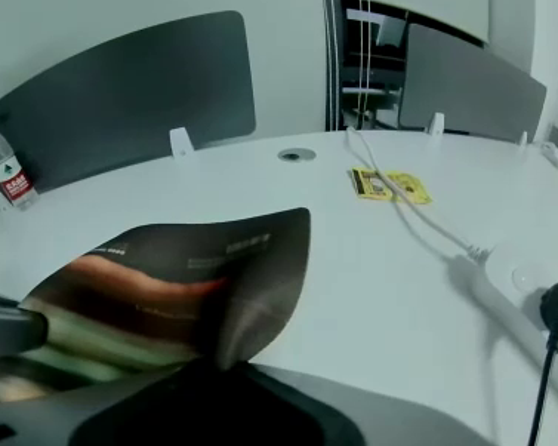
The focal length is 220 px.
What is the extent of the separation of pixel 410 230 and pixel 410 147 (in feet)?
0.960

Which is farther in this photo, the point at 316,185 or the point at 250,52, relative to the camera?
the point at 250,52

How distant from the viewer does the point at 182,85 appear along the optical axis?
1.165 ft

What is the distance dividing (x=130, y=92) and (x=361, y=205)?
16.90 inches

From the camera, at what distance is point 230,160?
39.0cm

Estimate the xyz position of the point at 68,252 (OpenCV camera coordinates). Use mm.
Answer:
(-267, 31, 203)

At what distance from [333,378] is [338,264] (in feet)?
0.320

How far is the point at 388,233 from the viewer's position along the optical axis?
0.231 meters

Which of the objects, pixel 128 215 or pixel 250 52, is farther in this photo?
pixel 250 52

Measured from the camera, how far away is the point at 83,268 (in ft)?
0.404

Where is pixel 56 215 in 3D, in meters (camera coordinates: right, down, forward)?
(-0.393, -0.027, 0.276)

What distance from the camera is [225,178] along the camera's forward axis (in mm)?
333

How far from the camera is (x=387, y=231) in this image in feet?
0.764

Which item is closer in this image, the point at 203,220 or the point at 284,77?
the point at 203,220

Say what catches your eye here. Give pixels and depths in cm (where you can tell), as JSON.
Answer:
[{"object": "dark grey partition panel", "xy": [116, 102], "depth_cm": 32.8}, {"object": "white curved desk", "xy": [397, 267], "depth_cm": 19.4}, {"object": "white power strip", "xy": [508, 283]}]

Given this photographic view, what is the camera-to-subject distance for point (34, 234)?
234 millimetres

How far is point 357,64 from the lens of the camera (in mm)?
629

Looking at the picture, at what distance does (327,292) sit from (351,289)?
20mm
